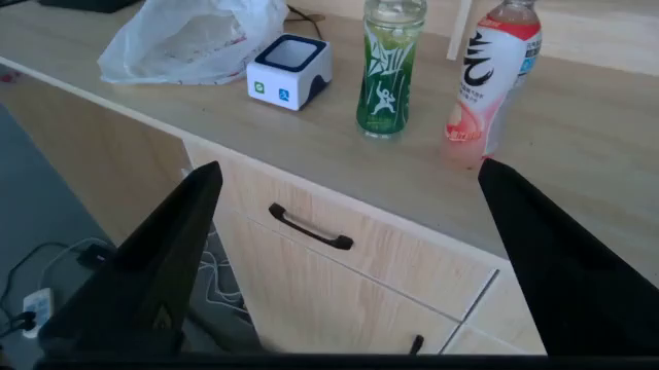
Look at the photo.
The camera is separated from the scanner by 49.1 centimetres.
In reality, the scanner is 13.5 centimetres wide.
